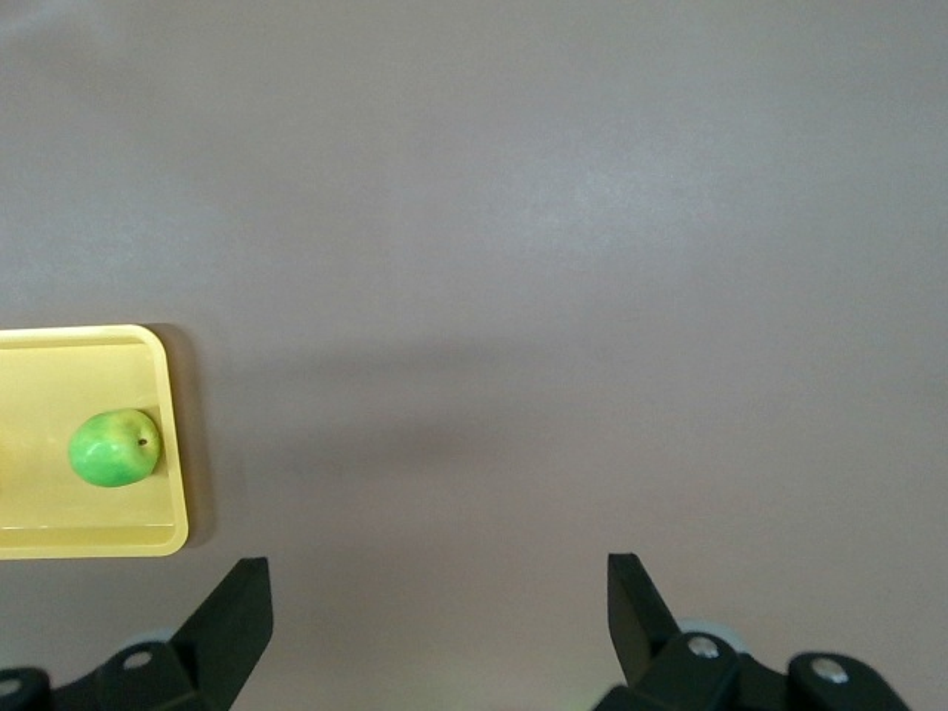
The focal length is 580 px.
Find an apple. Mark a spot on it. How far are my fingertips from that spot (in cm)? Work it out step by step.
Where the fingertips would meet: at (439, 566), depth ≈ 16.4 cm
Apple: at (116, 445), depth ≈ 58.5 cm
Forward = object depth - fingertip depth = 58.5 - 16.4 = 42.1 cm
Right of the fingertips ≈ -36.1 cm
Down from the fingertips ≈ 3.0 cm
Total distance = √(forward² + right² + down²) = √(42.1² + (-36.1)² + 3.0²) = 55.5 cm
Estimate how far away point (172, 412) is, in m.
0.618
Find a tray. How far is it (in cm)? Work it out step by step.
Location: (64, 376)
Edges: (87, 327), (94, 555)
Size in the image = √((94 - 87)² + (555 - 327)²) = 228 px
True size ≈ 26.6 cm
Distance = focal length × true size / size in the image = 580 × 26.6 / 228 = 67.7 cm
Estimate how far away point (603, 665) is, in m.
0.669
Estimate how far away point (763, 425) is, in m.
0.611
